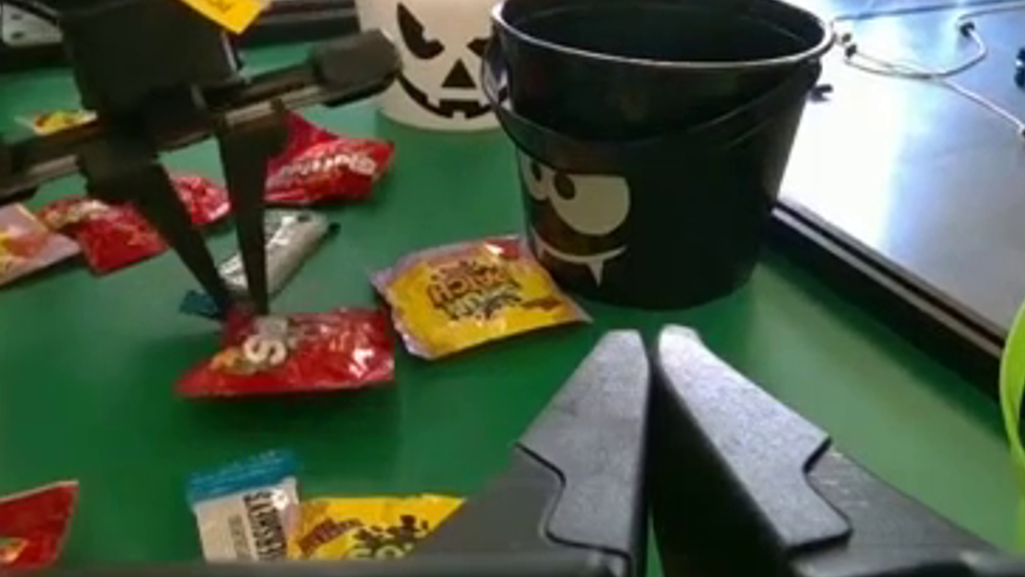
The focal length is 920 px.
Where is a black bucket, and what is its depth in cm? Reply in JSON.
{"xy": [730, 40], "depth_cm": 44.9}
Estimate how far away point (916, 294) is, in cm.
40.0
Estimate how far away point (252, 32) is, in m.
0.731
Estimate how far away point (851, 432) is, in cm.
33.6
